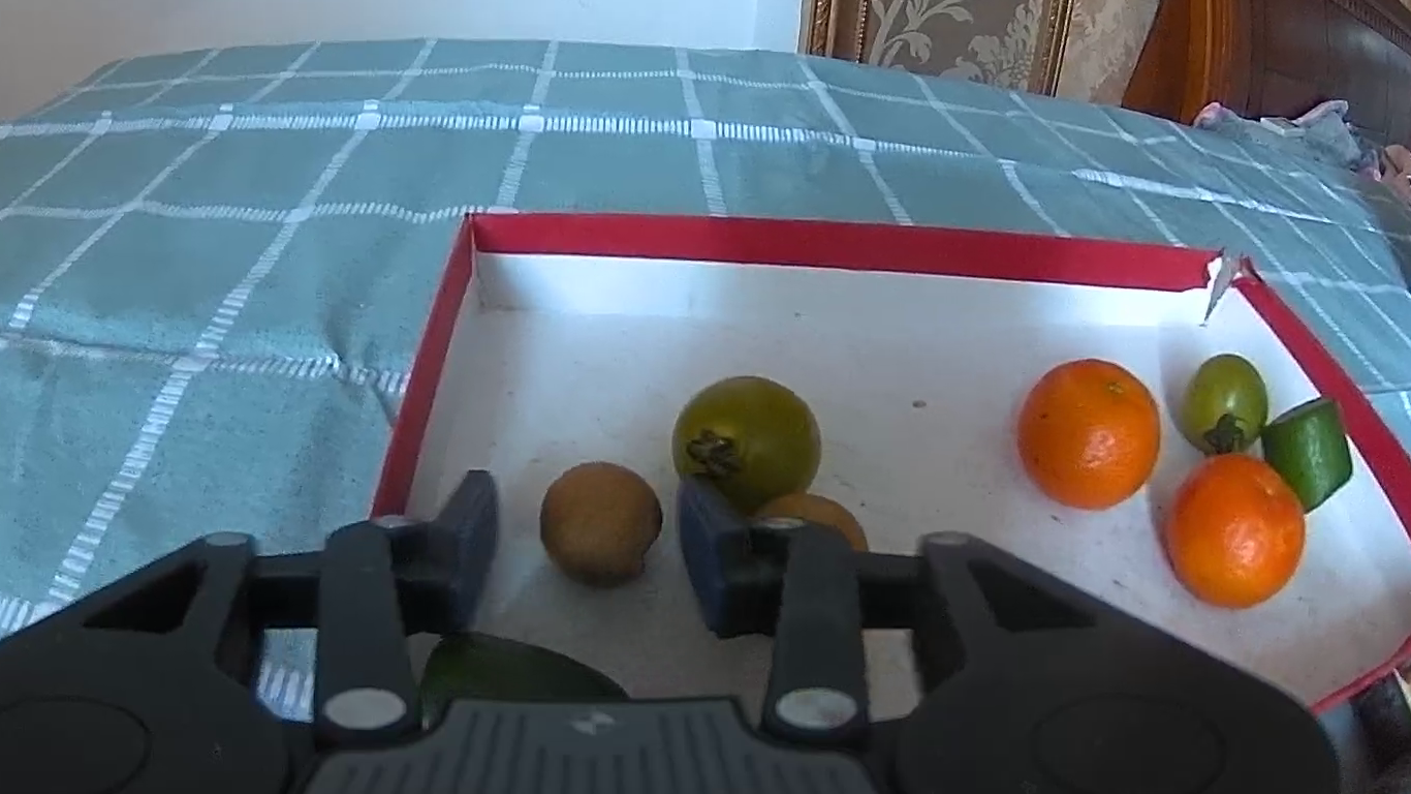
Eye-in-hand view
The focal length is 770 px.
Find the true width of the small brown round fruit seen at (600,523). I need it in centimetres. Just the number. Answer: 2.5
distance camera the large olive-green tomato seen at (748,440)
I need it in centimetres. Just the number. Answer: 16.1
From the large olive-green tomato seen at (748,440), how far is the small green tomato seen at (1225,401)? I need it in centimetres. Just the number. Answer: 17.0
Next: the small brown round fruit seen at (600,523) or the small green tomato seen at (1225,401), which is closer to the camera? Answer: small brown round fruit
